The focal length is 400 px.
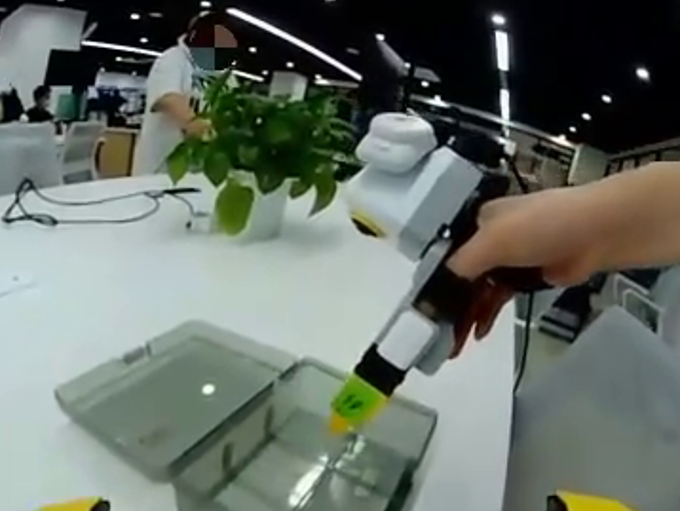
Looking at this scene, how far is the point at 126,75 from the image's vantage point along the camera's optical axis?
4.628 metres

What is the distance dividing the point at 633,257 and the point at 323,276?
48.9 centimetres

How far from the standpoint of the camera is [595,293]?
2.452 metres

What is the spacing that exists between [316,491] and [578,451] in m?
0.212

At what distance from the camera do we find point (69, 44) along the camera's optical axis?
397.3 centimetres

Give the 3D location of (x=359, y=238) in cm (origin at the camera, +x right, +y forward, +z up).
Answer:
(4.7, 94.6, 4.1)

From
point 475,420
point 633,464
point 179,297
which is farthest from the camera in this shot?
point 179,297

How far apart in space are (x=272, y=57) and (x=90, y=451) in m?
5.873

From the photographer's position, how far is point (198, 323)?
349 millimetres

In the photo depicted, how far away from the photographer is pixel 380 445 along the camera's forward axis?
0.286 m

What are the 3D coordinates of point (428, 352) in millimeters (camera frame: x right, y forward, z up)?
(51, 221, -54)

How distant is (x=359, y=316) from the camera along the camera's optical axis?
521mm

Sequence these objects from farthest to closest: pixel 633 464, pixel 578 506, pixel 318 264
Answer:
pixel 318 264 → pixel 633 464 → pixel 578 506

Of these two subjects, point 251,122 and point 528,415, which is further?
point 251,122

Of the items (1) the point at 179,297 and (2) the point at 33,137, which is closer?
(1) the point at 179,297

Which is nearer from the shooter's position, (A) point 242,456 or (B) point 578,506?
(B) point 578,506

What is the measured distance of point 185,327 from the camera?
33.7 cm

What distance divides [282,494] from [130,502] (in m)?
0.099

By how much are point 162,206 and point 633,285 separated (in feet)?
8.780

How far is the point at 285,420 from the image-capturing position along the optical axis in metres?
0.287

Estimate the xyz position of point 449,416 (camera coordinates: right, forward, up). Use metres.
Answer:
(0.106, 0.347, -0.150)

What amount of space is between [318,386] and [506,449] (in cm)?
18.6

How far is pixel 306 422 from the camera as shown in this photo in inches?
11.65
